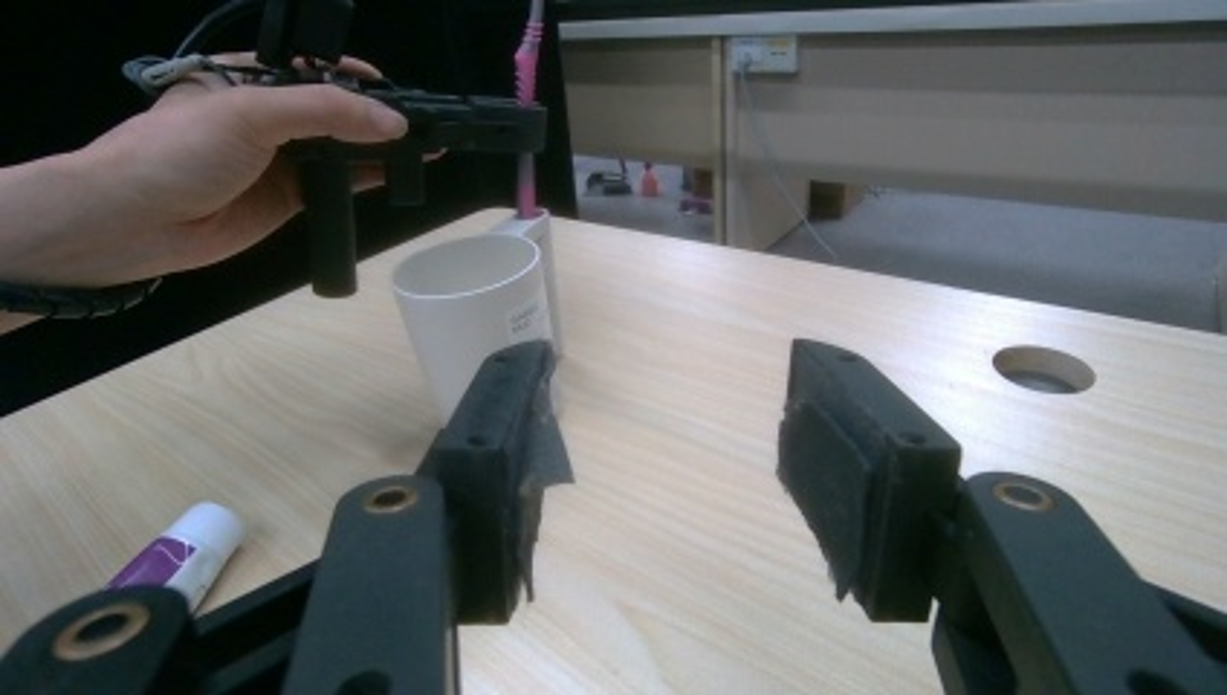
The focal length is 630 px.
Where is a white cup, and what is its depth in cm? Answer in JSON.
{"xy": [478, 325], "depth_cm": 29.5}
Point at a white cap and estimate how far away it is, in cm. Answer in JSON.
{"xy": [206, 528], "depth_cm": 27.7}
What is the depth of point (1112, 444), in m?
0.297
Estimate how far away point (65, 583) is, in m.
0.291
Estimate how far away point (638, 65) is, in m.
1.718
